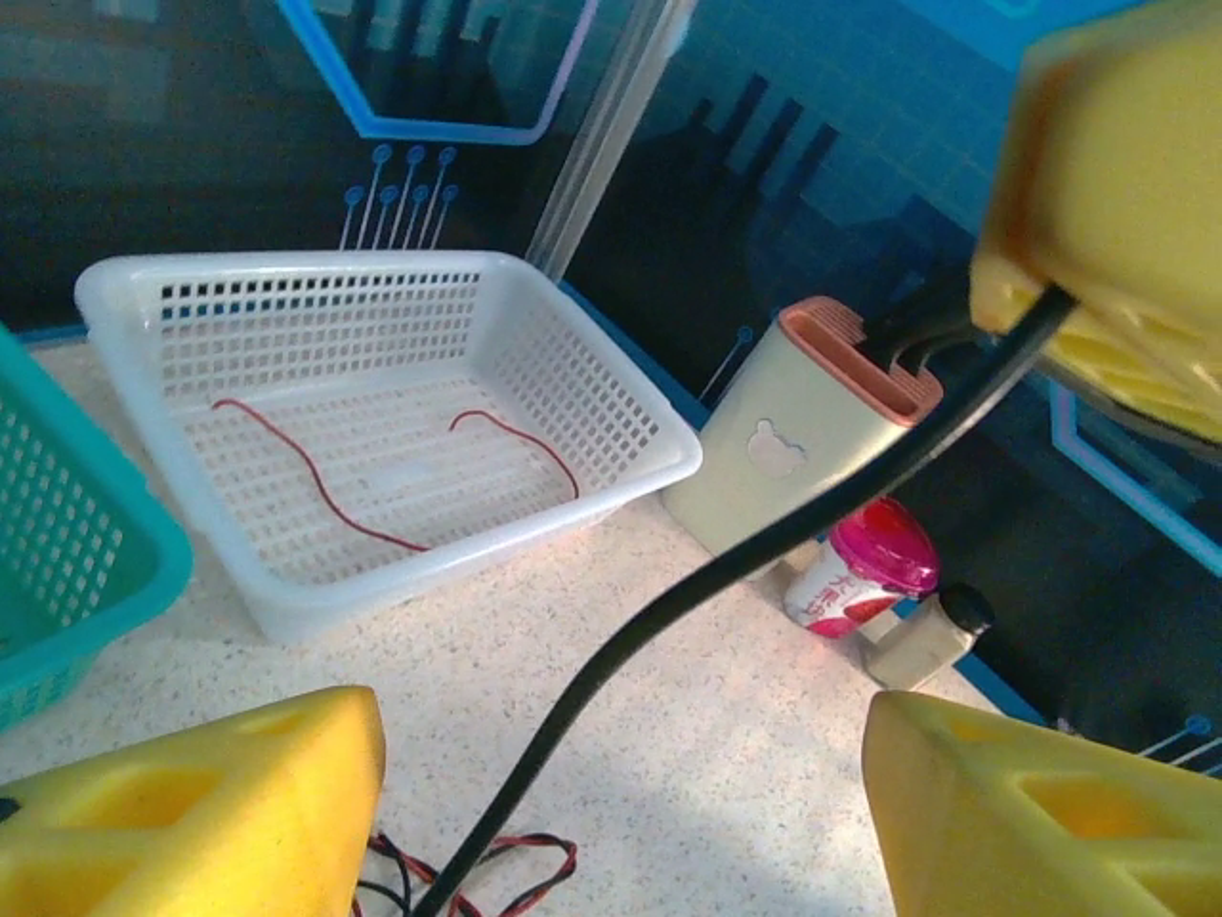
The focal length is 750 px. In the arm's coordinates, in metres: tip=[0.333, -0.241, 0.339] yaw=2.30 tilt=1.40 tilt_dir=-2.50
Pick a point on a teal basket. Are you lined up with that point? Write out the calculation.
Teal basket: at (96, 558)
Spot straight below the gripper: (620, 730)
Error right in the picture ≈ -0.148 m
Error up in the picture ≈ 0.184 m
Picture right, in the arm's axes = (cos(yaw), sin(yaw)) = (cos(2.30), sin(2.30)) = (-0.666, 0.746)
Picture up, in the arm's axes = (-sin(yaw), cos(yaw)) = (-0.746, -0.666)
Move = error right * picture right + error up * picture up = -0.148 * (-0.666, 0.746) + 0.184 * (-0.746, -0.666) = (-0.039, -0.233) m
Goal = tip + move = (0.333, -0.241) + (-0.039, -0.233) = (0.294, -0.474) m
Length of the move = sqrt((-0.039)^2 + (-0.233)^2) = 0.236 m
Lined up (within 0.02 m)? 0.236 >= 0.02, so no
